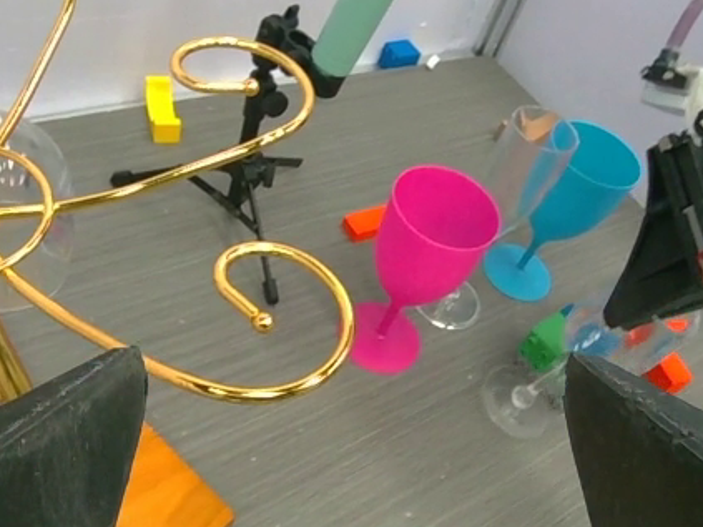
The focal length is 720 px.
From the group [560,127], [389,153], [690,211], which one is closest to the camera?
[690,211]

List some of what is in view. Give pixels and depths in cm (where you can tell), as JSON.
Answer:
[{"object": "teal goblet", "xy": [574, 195], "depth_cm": 60.1}, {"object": "clear flute", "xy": [522, 160]}]

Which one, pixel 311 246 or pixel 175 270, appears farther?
pixel 311 246

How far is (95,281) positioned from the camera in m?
0.59

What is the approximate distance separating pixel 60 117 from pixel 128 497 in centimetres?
42.2

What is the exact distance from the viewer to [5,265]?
205mm

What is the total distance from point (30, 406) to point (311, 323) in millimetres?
515

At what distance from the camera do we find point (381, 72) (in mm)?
908

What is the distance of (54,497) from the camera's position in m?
0.10

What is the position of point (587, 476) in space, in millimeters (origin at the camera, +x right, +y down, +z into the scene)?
(44, 40, 133)

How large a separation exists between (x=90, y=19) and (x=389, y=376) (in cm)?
43.1

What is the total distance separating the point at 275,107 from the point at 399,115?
0.32m

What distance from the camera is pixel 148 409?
0.53 metres

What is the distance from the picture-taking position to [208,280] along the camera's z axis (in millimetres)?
624

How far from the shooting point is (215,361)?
1.878 feet

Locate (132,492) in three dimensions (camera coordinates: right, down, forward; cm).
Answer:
(-14.3, 15.0, 46.7)

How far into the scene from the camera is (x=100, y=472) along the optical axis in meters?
0.12

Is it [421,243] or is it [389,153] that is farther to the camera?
[389,153]
